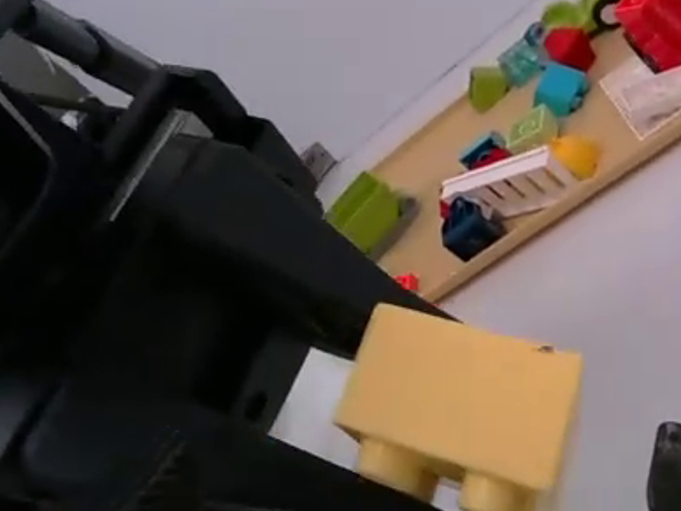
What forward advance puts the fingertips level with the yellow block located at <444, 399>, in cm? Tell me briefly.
The approach-axis offset between the TCP and the yellow block located at <444, 399> is 0.5 centimetres.

